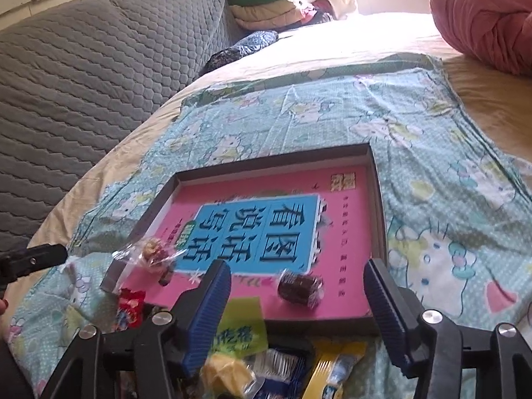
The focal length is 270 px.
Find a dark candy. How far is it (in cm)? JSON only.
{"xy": [300, 287], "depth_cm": 19.8}
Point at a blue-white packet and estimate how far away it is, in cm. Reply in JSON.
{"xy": [276, 380], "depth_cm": 15.4}
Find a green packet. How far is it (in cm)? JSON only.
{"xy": [241, 331], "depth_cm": 17.4}
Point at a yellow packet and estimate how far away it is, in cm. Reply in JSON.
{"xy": [320, 393], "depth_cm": 13.6}
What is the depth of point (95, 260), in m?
0.328
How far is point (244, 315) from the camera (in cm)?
17.9
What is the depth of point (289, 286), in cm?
20.2
